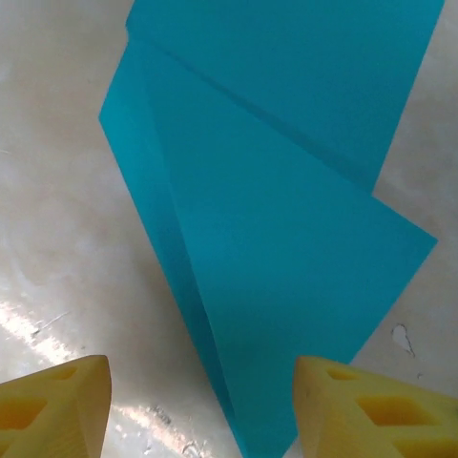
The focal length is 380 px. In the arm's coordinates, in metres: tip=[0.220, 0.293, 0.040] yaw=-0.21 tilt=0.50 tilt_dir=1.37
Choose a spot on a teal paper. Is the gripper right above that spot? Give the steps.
Teal paper: at (324, 69)
Going straight down, the gripper lands at: (202, 345)
Gap right in the picture: about 0.042 m
Gap up in the picture: about 0.094 m
Picture right, in the arm's axes = (cos(yaw), sin(yaw)) = (cos(-0.21), sin(-0.21)) = (0.978, -0.208)
Picture up, in the arm's axes = (-sin(yaw), cos(yaw)) = (0.208, 0.978)
Move = gap right * picture right + gap up * picture up = 0.042 * (0.978, -0.208) + 0.094 * (0.208, 0.978) = (0.061, 0.083) m
New position = tip + move = (0.220, 0.293) + (0.061, 0.083) = (0.281, 0.376) m
Distance to move = sqrt(0.061^2 + 0.083^2) = 0.103 m
Lined up (within 0.02 m)? 0.103 >= 0.02, so no
